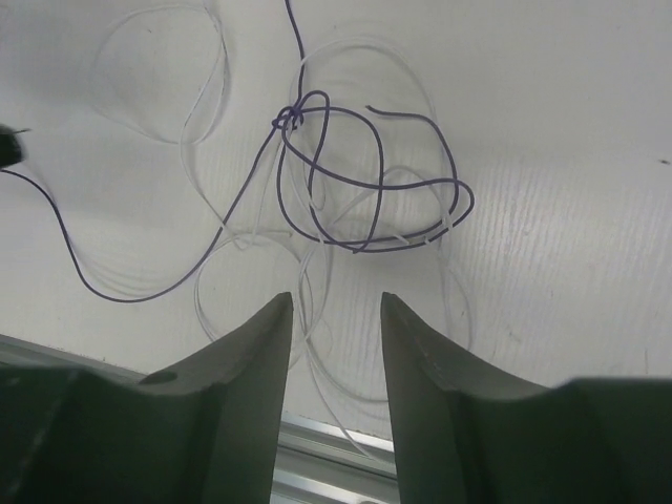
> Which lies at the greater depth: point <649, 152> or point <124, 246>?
point <124, 246>
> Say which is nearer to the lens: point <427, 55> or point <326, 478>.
point <427, 55>
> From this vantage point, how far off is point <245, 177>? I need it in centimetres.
26.0cm
